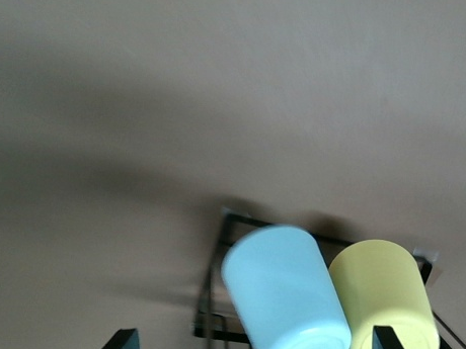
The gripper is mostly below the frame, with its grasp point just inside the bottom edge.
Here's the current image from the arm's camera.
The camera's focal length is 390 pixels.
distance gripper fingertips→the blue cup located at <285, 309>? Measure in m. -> I'd put it at 0.088 m.
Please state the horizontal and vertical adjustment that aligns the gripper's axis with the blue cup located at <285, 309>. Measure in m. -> It's 0.012 m to the right and 0.023 m down.
